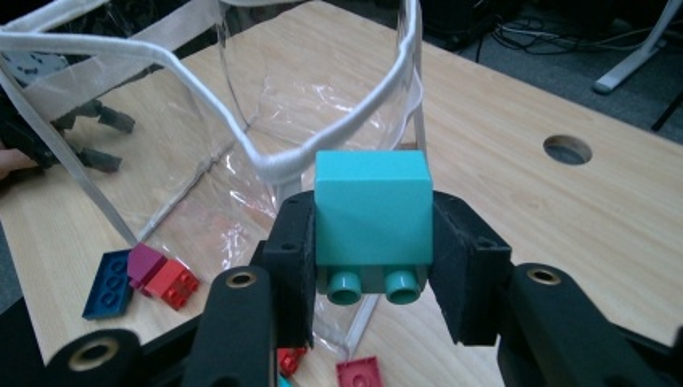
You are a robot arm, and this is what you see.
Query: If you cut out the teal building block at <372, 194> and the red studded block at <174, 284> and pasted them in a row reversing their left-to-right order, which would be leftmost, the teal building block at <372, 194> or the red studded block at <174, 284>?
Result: the teal building block
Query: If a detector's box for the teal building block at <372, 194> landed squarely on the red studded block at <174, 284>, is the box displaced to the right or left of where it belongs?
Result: left
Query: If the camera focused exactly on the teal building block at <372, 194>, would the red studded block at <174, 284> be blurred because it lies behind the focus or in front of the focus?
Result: behind the focus
